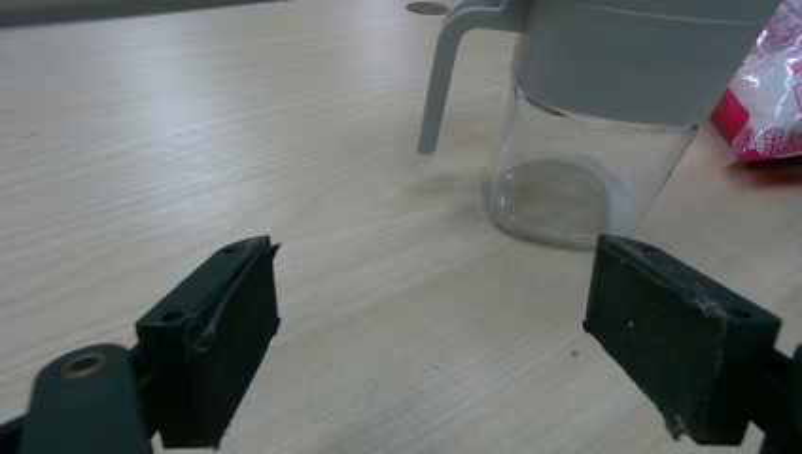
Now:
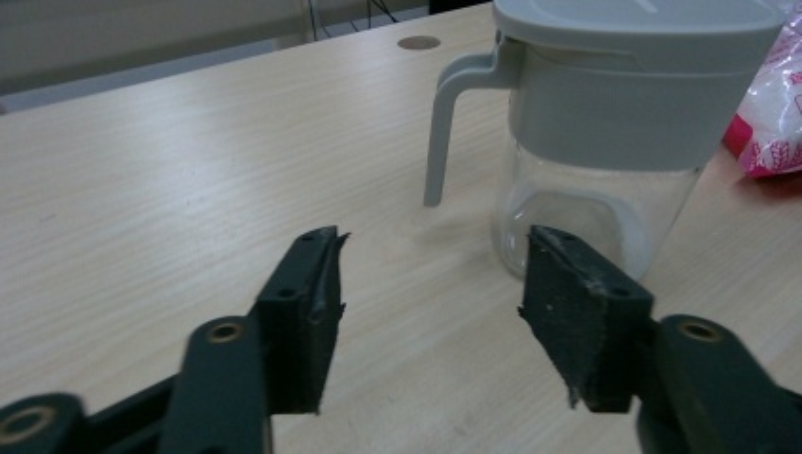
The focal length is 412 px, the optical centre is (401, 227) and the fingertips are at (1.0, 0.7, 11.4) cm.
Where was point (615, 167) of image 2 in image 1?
[616, 117]
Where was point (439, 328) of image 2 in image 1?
[422, 270]
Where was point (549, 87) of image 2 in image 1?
[557, 24]
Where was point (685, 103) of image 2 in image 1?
[689, 54]
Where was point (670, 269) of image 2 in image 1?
[654, 238]
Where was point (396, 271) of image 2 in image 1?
[383, 215]
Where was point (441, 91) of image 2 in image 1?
[444, 30]
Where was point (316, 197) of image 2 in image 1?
[310, 141]
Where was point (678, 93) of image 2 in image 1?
[682, 42]
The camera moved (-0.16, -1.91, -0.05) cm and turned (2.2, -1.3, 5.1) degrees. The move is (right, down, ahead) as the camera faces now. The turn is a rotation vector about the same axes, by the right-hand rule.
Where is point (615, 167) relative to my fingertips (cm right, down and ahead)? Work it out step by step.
Match in image 1: (616, 117)
Lens distortion: small
Without the rotation = (616, 117) rotated by (-2.2, 1.3, -5.1) degrees = (616, 114)
Disparity in y = 114 − 167 = -53 px
Pixels from centre = 114 − 227 = -113 px
Depth = (focal length × move down − pixels from centre × move ahead) ÷ disparity = (412 × (-1.91) − (-113) × (-0.05)) ÷ (-53) = (-786.92 − 5.65) ÷ (-53) = -792.57 ÷ (-53) = 15.0 cm
Right of the camera = (x − centre x) × depth ÷ focal length = (615 − 401) × 15.0 ÷ 412 = 7.8 cm
Down from the camera = (y − centre y) × depth ÷ focal length = (167 − 227) × 15.0 ÷ 412 = -2.2 cm
Offset = (right, down, depth) − fingertips = (7.8, -2.2, 15.0) − (1.0, 0.7, 11.4) = (6.8, -2.9, 3.6) cm
Between the fingers? no
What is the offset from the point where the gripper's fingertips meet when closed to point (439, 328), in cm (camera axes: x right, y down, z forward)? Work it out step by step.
Match in image 1: (422, 270)
Lens distortion: small
Without the rotation = (422, 270) rotated by (-2.2, 1.3, -5.1) degrees = (436, 284)
Disparity in y = 284 − 328 = -44 px
Pixels from centre = 284 − 227 = 57 px
Depth = (focal length × move down − pixels from centre × move ahead) ÷ disparity = (412 × (-1.91) − 57 × (-0.05)) ÷ (-44) = (-786.92 − (-2.85)) ÷ (-44) = -784.07 ÷ (-44) = 17.8 cm
Right of the camera = (x − centre x) × depth ÷ focal length = (439 − 401) × 17.8 ÷ 412 = 1.6 cm
Down from the camera = (y − centre y) × depth ÷ focal length = (328 − 227) × 17.8 ÷ 412 = 4.4 cm
Offset = (right, down, depth) − fingertips = (1.6, 4.4, 17.8) − (1.0, 0.7, 11.4) = (0.6, 3.7, 6.4) cm
Between the fingers? no
